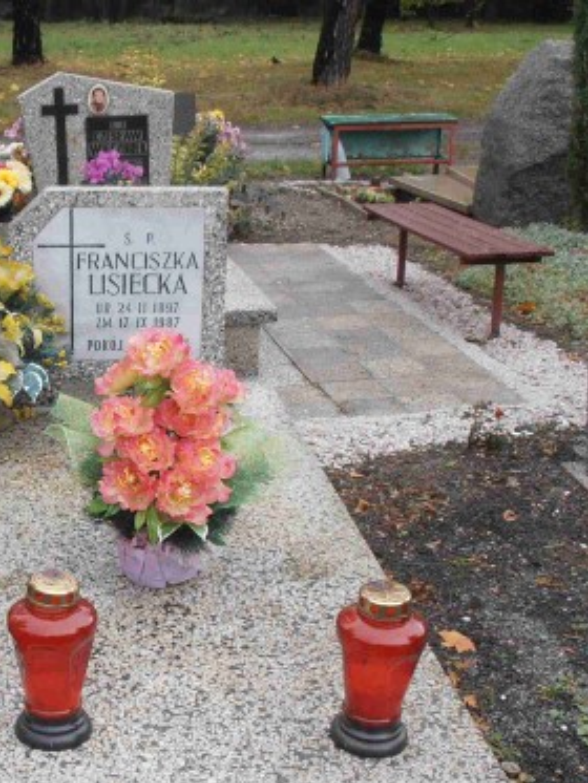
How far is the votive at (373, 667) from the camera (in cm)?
214.0
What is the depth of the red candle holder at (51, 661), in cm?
221.0
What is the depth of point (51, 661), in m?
2.14
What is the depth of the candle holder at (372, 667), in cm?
214.0
